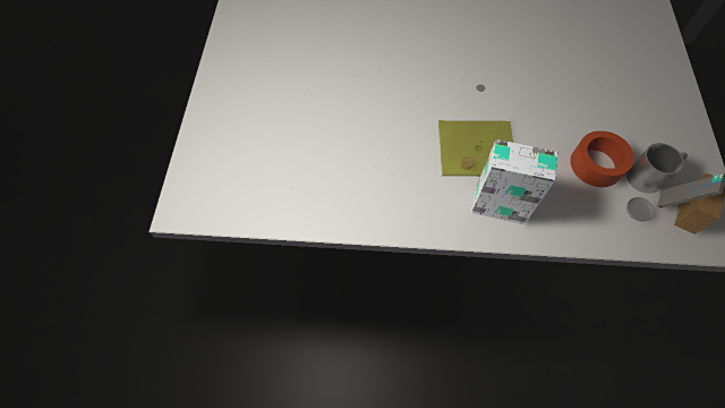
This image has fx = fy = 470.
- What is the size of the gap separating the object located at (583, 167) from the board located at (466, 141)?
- approximately 11.7 centimeters
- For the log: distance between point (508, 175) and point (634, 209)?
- approximately 34.0 centimeters
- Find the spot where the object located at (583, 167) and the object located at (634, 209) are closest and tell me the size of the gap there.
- approximately 4.4 centimeters
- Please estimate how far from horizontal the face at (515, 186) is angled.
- approximately 90°
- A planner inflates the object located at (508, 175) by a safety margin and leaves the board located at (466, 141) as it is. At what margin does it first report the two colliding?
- approximately 2.8 centimeters
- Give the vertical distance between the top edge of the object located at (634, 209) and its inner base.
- approximately 0.7 centimeters
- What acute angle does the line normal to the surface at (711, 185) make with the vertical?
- approximately 65°
